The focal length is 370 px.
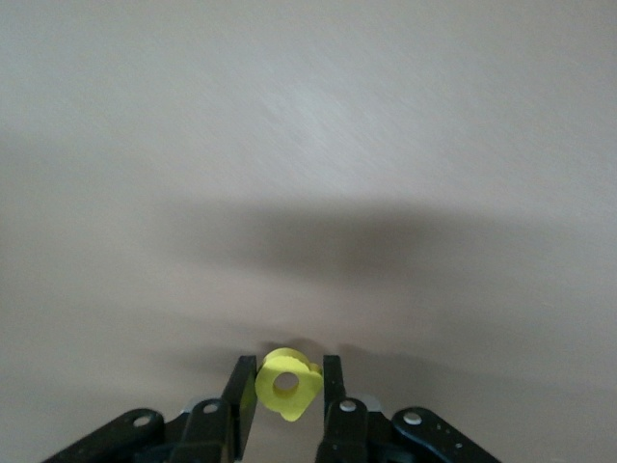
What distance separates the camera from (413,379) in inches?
6.87

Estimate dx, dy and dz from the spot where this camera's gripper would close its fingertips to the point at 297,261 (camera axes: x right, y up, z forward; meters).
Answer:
(0.004, 0.050, 0.007)

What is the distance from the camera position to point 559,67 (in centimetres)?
15.0

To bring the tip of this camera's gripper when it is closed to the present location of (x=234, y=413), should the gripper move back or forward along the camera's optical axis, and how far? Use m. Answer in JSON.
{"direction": "back", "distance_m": 0.040}

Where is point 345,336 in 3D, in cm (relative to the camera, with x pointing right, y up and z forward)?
(1.6, -4.7, 17.4)

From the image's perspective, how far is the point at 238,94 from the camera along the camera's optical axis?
0.535ft

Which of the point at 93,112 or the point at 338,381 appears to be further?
the point at 93,112

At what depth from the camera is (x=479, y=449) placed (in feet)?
0.31

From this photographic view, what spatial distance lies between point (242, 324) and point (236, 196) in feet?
0.20

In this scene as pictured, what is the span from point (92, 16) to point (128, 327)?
14.4 cm

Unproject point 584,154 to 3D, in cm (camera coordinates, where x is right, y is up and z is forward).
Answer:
(11.3, 3.4, 15.3)

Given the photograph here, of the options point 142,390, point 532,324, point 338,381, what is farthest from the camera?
point 142,390

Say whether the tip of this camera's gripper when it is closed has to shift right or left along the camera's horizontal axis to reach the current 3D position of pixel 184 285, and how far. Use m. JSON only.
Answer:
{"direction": "left", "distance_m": 0.050}

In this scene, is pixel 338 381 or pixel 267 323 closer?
pixel 338 381

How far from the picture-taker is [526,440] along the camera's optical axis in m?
0.17

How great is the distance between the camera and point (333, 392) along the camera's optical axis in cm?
12.9

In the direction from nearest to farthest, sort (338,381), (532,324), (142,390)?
(338,381)
(532,324)
(142,390)

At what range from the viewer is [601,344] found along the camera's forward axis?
0.16m

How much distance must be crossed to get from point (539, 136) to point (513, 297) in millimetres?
70

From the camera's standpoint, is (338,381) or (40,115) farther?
(40,115)

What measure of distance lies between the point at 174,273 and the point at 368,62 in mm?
130

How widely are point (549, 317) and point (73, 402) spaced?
0.780ft

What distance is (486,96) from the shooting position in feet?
0.51

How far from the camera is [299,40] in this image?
0.517 ft

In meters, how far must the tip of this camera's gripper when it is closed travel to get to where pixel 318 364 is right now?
0.02

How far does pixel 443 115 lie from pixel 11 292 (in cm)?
22.5

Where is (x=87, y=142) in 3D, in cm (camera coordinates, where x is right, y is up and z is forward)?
(-10.5, 4.4, 17.3)
